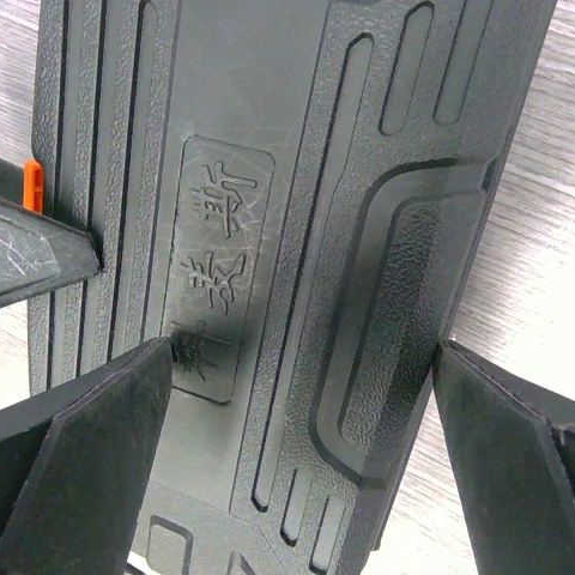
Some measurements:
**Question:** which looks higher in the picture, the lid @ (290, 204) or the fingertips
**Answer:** the lid @ (290, 204)

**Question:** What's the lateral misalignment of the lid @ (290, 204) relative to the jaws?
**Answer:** 2 millimetres left

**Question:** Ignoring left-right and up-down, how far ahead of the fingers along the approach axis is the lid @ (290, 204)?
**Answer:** 16 millimetres

